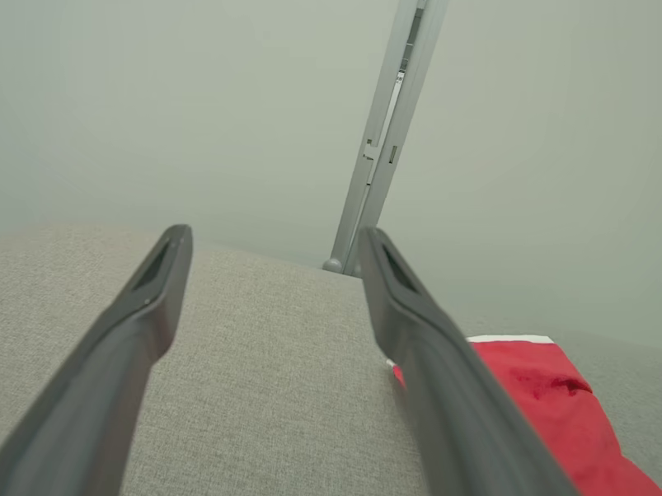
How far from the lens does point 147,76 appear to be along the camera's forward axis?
2.293 feet

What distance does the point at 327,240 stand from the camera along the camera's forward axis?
2.822 ft

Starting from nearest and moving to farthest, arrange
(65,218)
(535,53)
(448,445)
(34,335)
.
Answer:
1. (448,445)
2. (34,335)
3. (535,53)
4. (65,218)

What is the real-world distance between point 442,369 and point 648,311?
108.7 centimetres

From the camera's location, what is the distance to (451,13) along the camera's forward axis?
69.2cm

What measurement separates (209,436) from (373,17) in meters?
0.69

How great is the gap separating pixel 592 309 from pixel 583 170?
31.1cm

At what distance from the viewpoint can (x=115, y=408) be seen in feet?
0.20

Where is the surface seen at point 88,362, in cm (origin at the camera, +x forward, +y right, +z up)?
(6.0, -3.9, -1.9)

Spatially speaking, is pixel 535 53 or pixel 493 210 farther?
pixel 493 210

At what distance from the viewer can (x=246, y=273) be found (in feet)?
1.57

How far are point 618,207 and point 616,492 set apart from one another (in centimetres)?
70.0

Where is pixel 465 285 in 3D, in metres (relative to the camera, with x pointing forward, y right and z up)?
(0.913, 0.279, -0.077)

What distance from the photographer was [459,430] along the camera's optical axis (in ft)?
0.23

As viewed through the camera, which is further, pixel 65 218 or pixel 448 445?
pixel 65 218

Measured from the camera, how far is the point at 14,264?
0.38m

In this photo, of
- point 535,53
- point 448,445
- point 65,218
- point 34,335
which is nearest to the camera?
point 448,445

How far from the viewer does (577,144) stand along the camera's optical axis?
31.26 inches

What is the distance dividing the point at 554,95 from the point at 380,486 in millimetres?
735

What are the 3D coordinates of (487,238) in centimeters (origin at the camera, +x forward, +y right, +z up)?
(86.8, 31.0, 2.2)

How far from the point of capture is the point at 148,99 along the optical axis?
2.354 feet

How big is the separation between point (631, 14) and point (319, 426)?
2.733 feet

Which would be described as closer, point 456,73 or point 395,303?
point 395,303
